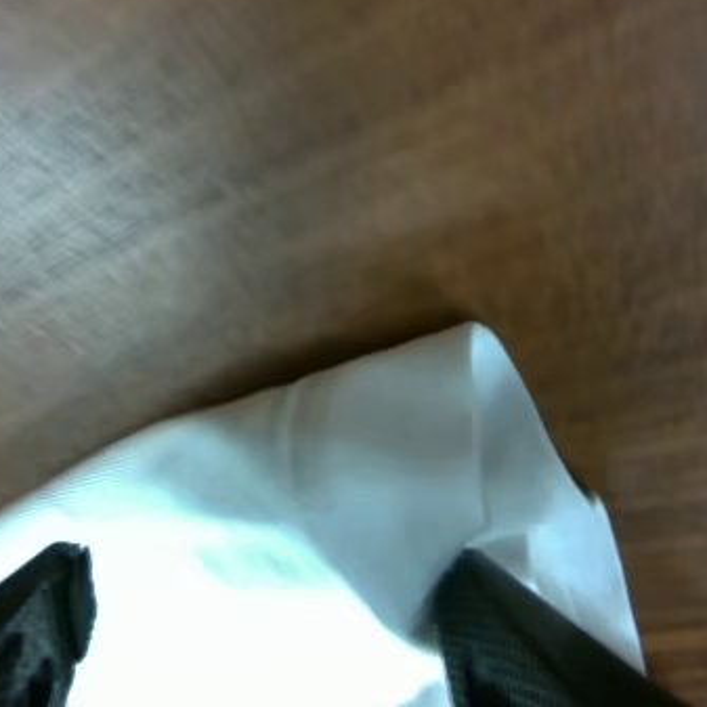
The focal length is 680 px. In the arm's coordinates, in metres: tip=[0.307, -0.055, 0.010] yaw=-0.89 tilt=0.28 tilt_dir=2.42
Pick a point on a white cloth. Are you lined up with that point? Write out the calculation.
White cloth: pixel (277, 517)
Spot straight below the gripper: (277, 539)
Offset right in the image ≈ 0.000 m
Offset up in the image ≈ 0.004 m
Image right, in the arm's axes = (cos(yaw), sin(yaw)) = (cos(-0.89), sin(-0.89)) = (0.629, -0.777)
Image up, in the arm's axes = (-sin(yaw), cos(yaw)) = (0.777, 0.629)
Move = offset right * image right + offset up * image up = 0.000 * (0.629, -0.777) + 0.004 * (0.777, 0.629) = (0.003, 0.003) m
Goal = tip + move = (0.307, -0.055) + (0.003, 0.003) = (0.310, -0.052) m
Distance to move = sqrt(0.003^2 + 0.003^2) = 0.004 m
Lined up (within 0.02 m)? 0.004 < 0.02, so yes
